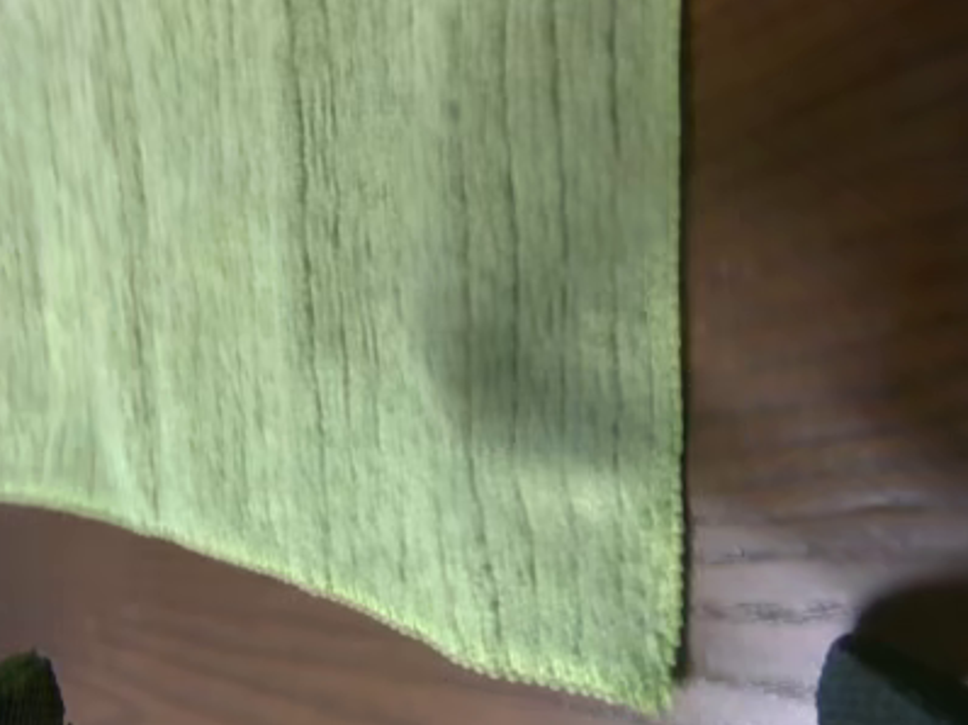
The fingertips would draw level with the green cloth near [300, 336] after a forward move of 8.1 centimeters.
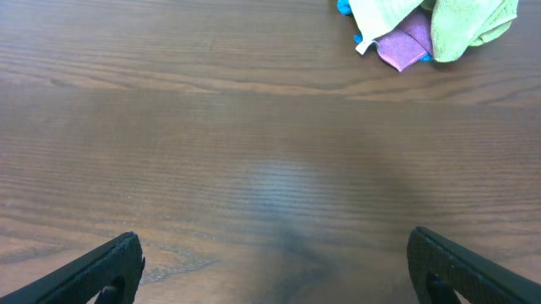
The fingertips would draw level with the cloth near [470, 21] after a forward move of 24.3 centimeters.
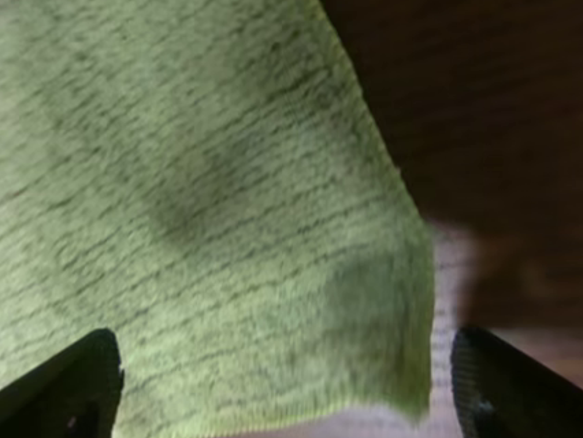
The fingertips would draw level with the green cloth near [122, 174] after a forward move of 3.4 centimeters.
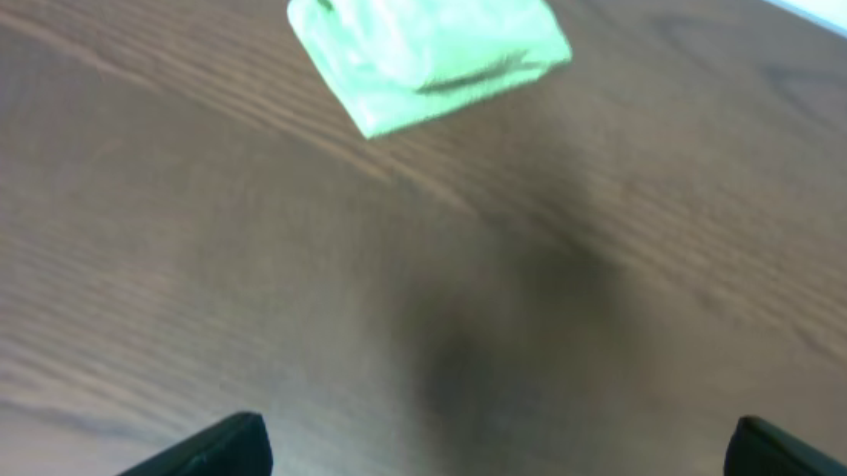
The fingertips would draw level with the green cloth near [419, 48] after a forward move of 27.0 centimeters.
